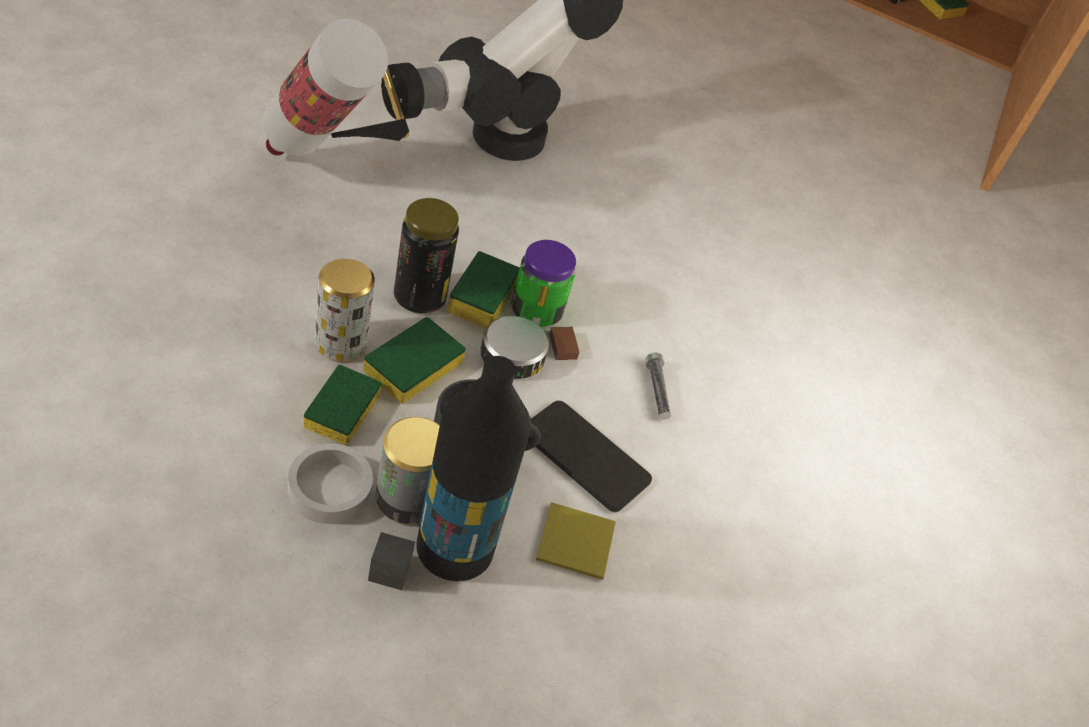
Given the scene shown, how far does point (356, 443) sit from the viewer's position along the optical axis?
1361mm

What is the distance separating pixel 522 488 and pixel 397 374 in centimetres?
20.9

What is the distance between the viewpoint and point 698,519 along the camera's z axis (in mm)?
1384

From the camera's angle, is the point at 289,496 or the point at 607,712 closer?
the point at 607,712

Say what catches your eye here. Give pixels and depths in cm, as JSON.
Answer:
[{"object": "bottle", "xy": [473, 473], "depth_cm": 111.6}]

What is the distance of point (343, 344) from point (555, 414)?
0.28 m

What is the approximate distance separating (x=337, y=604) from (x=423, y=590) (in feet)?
0.31

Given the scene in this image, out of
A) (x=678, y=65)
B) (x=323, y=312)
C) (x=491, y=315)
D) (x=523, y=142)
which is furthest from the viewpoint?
(x=678, y=65)

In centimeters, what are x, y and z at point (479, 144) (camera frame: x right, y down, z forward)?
(-10.0, -33.5, 176.2)

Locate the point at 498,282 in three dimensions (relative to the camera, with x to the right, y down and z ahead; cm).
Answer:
(-6.1, -10.8, 153.3)

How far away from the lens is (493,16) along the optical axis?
79.28 inches

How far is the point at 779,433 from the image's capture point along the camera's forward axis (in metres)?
1.50

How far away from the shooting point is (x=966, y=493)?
1.49 m

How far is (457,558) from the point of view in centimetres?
123.1

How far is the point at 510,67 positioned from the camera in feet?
5.34

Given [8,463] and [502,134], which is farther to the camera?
[502,134]

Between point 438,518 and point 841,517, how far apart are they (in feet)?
1.75

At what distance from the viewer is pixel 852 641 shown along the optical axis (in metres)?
1.31
